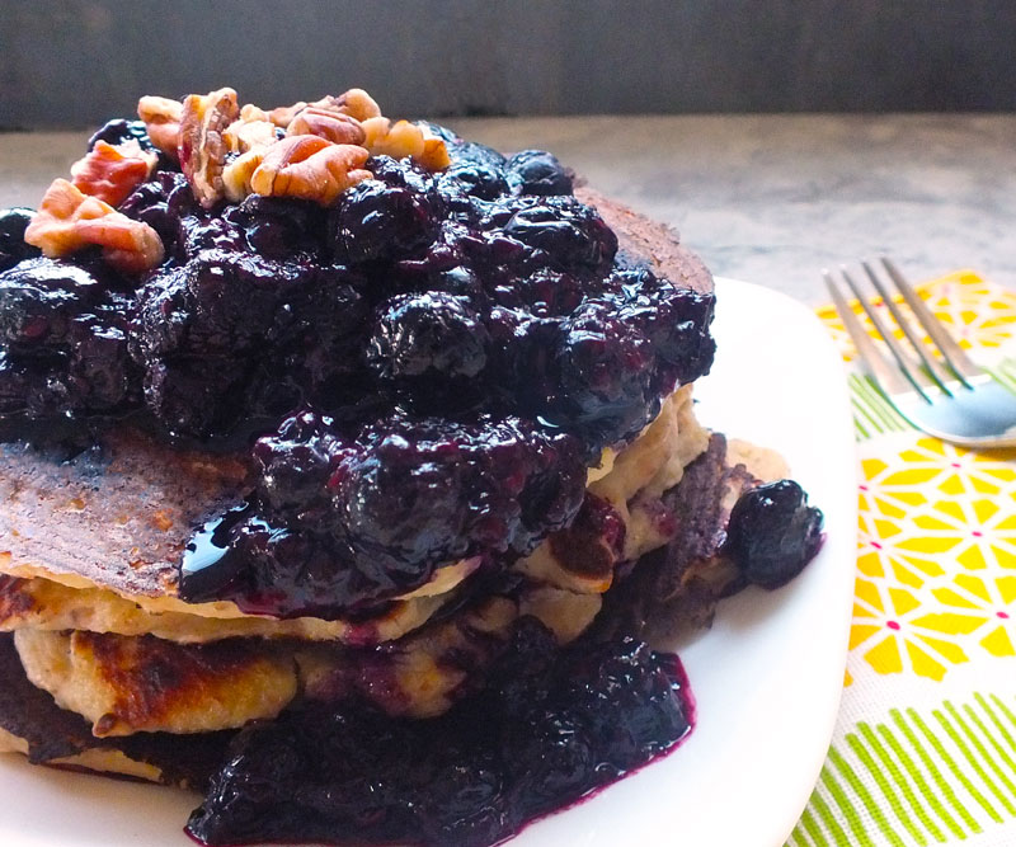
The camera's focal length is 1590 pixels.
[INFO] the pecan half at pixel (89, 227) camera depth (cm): 20.9
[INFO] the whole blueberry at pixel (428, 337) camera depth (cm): 18.9
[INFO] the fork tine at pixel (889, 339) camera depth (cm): 29.3
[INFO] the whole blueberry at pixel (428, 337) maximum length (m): 0.014
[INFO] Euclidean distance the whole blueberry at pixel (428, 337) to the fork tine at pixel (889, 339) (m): 0.131
